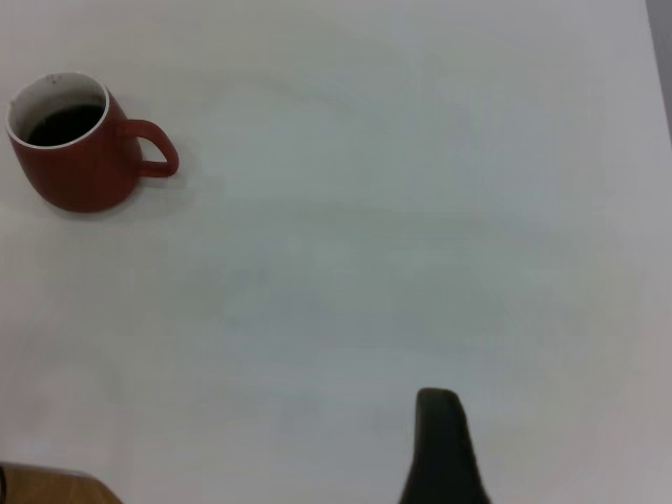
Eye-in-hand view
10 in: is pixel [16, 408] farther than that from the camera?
Yep
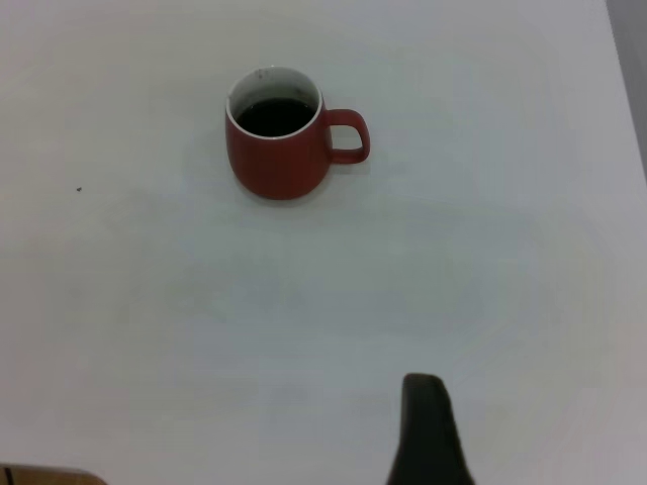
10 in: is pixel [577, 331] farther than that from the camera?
Yep
